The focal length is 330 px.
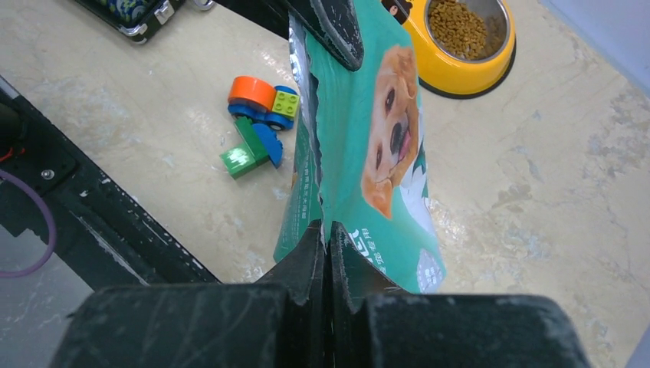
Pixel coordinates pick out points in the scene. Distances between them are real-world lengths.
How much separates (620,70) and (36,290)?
0.958 meters

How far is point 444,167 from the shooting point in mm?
512

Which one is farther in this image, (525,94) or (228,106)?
(525,94)

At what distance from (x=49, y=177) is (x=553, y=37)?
2.671ft

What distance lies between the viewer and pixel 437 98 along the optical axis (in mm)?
529

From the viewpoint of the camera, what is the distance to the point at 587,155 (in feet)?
1.789

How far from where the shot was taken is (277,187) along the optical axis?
0.477 meters

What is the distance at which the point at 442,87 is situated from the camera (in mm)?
525

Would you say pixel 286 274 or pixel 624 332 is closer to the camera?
pixel 286 274

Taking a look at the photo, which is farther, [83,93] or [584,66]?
[584,66]

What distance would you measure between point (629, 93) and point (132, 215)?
827 millimetres

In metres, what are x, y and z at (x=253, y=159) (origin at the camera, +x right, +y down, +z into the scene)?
(-0.105, -0.039, 0.448)

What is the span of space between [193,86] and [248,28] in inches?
4.90

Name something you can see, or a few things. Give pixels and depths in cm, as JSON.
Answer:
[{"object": "yellow bowl", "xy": [453, 74], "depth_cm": 50.6}]

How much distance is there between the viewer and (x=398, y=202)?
0.680 feet

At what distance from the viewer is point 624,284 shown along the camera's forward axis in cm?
51.6

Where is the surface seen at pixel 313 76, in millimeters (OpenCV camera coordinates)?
(-7, -45, 133)

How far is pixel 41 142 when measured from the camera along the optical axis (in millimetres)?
440
